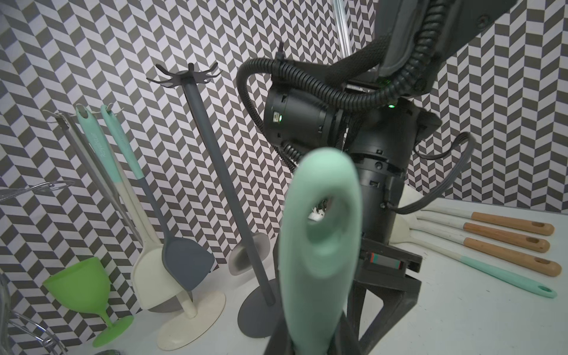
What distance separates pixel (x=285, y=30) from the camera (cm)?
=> 64.0
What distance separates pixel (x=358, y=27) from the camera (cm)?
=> 69.4
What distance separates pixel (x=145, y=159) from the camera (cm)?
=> 50.8
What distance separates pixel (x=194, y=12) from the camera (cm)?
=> 51.1
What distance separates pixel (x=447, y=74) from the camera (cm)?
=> 53.9
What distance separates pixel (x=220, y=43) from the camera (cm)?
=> 55.2
